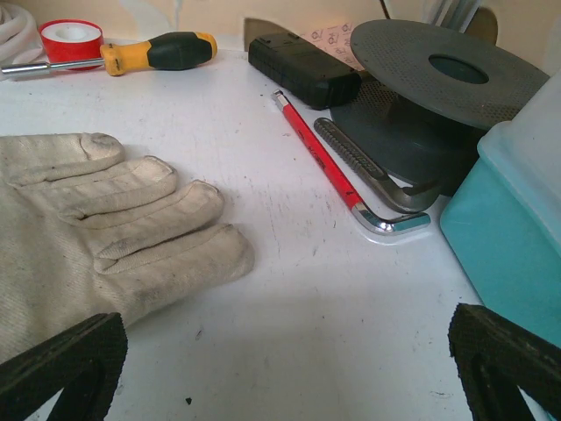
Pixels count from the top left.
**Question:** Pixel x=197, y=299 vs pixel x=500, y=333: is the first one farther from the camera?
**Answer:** yes

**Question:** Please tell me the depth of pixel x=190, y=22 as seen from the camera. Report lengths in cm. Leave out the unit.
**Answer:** 39.2

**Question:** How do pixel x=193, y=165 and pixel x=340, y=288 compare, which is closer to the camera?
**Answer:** pixel x=340, y=288

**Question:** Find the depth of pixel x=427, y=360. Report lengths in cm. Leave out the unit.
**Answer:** 18.1

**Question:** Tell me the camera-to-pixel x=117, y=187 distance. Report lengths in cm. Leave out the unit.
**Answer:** 19.7

